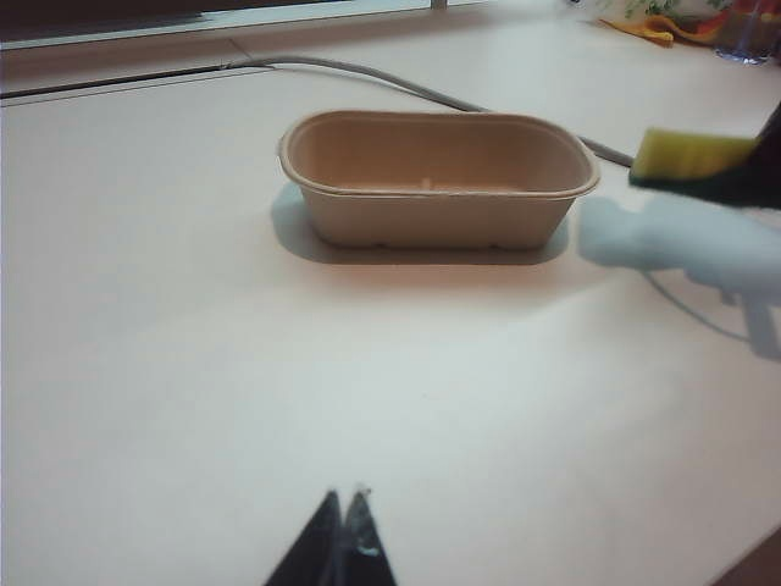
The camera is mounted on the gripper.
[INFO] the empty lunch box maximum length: 17.1 centimeters.
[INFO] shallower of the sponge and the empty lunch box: The sponge.
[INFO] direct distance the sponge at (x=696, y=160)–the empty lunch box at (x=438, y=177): 15.7 centimeters.
